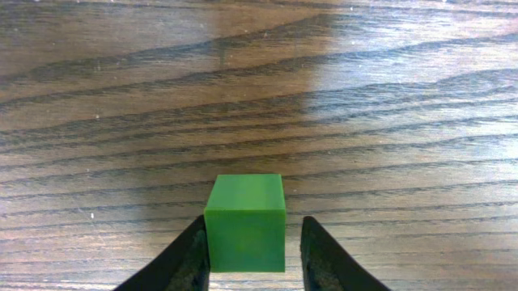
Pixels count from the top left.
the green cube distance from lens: 8.1 centimetres
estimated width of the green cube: 2.4 centimetres
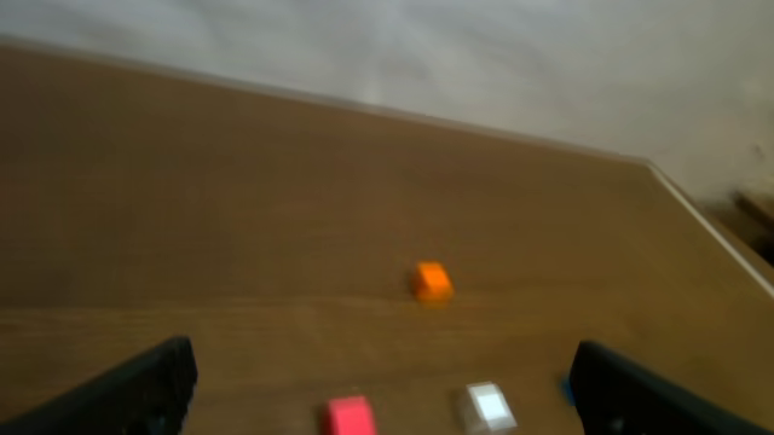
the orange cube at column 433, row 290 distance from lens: 38.3 centimetres
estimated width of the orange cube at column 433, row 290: 3.3 centimetres
